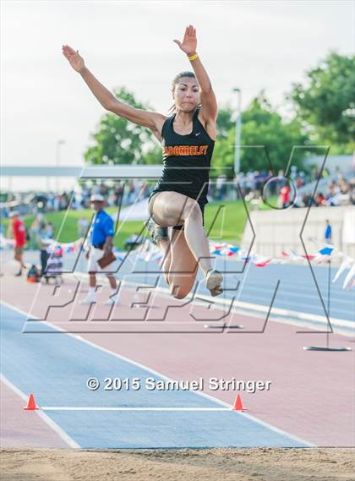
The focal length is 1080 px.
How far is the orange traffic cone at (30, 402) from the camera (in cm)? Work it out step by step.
Edge pixels: (31, 393), (31, 410)
Actual span ≈ 17.6 cm
Span in pixels = 410 - 393 = 17 px
Depth = focal length * actual span / span in pixels = 1080 * 17.6 / 17 = 1118.1 cm
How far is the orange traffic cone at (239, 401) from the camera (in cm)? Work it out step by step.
Edge pixels: (237, 394), (243, 411)
Actual span ≈ 18.8 cm
Span in pixels = sqrt((243 - 237)^2 + (411 - 394)^2) = 18 px
Depth = focal length * actual span / span in pixels = 1080 * 18.8 / 18 = 1128.0 cm
